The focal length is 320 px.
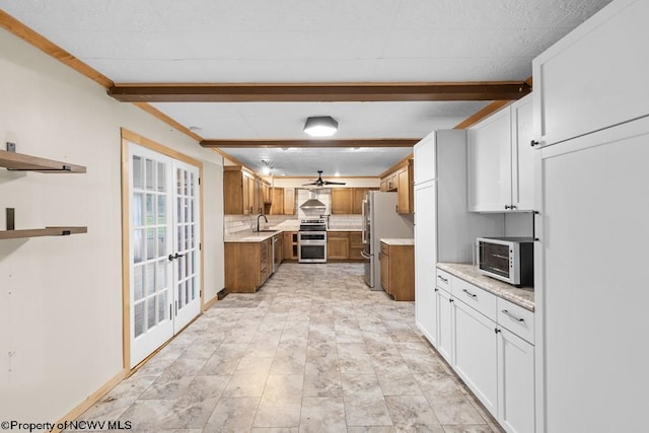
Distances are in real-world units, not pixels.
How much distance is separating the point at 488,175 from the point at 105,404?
11.2 ft

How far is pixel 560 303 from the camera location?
1.50 meters

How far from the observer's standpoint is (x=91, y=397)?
2332 mm

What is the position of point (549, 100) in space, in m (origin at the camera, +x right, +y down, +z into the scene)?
(1.10, -0.57, 1.59)

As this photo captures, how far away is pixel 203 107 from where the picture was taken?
3.19m

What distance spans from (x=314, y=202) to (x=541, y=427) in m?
7.67

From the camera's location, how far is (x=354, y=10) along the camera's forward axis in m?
1.67

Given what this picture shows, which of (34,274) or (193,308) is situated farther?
(193,308)

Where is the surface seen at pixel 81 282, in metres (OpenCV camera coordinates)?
(-1.69, 0.46, 2.25)

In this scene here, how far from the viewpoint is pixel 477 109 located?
3.28m

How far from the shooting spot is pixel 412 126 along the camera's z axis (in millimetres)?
3891

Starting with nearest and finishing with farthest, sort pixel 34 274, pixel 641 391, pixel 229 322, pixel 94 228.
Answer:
1. pixel 641 391
2. pixel 34 274
3. pixel 94 228
4. pixel 229 322

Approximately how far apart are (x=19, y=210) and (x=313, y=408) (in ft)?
7.16

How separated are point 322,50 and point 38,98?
5.63ft

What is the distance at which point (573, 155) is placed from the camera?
143cm

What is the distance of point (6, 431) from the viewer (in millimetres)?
1696

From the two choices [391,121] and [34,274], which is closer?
[34,274]

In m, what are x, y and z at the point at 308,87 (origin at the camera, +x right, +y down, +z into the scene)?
(-0.12, -1.02, 2.58)

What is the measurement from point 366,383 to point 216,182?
3771mm

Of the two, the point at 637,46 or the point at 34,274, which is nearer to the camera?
the point at 637,46

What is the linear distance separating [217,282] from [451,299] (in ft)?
12.2

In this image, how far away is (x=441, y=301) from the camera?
117 inches

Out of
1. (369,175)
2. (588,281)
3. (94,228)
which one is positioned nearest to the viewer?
(588,281)
